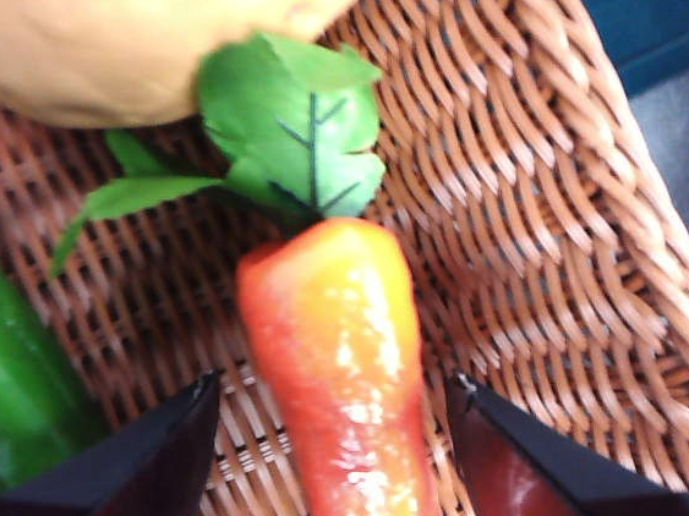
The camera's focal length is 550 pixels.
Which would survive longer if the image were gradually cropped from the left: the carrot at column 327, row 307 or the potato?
The carrot
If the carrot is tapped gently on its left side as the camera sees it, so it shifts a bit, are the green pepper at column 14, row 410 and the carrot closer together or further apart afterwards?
Further apart
